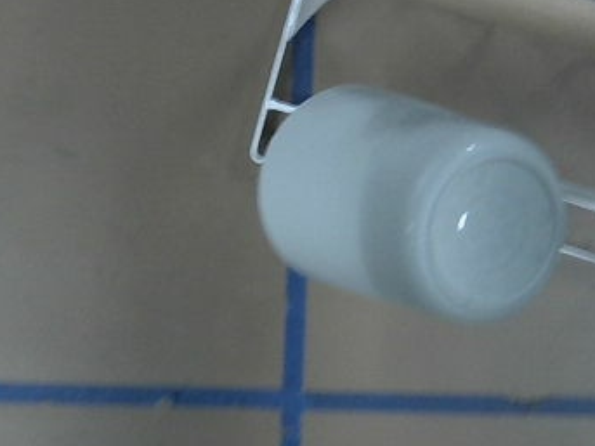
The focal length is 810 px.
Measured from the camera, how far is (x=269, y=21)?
362 mm

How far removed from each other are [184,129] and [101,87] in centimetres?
4.2

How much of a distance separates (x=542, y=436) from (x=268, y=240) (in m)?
0.165

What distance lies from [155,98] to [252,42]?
2.00 inches

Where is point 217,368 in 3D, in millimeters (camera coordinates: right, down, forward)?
(-38, 68, 383)

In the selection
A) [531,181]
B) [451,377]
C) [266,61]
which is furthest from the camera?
[451,377]

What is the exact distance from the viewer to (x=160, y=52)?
360 millimetres

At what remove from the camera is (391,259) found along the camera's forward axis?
23.3 cm

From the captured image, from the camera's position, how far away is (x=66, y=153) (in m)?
0.363

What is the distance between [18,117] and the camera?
359 mm

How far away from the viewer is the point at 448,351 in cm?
39.1

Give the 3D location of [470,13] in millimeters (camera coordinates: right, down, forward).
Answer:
(44, -53, 203)

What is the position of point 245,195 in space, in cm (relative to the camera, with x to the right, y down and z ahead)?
(-2.4, -1.3, 37.2)

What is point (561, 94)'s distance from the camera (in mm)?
377

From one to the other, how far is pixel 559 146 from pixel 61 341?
9.82 inches

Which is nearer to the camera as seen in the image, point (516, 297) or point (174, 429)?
point (516, 297)

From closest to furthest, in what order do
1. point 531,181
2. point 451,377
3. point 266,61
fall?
point 531,181 < point 266,61 < point 451,377

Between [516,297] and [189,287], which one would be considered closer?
[516,297]

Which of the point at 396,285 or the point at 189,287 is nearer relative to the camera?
the point at 396,285

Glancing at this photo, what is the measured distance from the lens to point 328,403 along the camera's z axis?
1.278 ft

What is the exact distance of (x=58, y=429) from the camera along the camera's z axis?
381mm

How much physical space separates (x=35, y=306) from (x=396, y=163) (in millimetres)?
210
